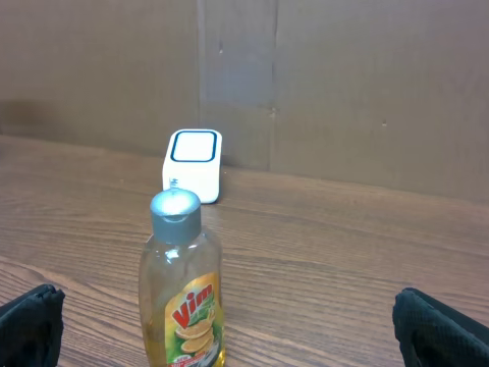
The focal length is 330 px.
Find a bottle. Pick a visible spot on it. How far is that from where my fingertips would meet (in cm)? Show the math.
Where the fingertips would meet: pixel (235, 303), depth: about 9.5 cm
Bottle: pixel (181, 311), depth: about 22.0 cm
Ahead = object depth - fingertip depth = 22.0 - 9.5 = 12.5 cm
Right of the fingertips: about -3.6 cm
Down from the fingertips: about 5.2 cm
Straight-line distance = sqrt(ahead^2 + right^2 + down^2) = sqrt(12.5^2 + (-3.6)^2 + 5.2^2) = 14.0 cm
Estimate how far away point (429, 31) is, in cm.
48.0
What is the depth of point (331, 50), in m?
0.536
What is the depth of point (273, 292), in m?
0.358
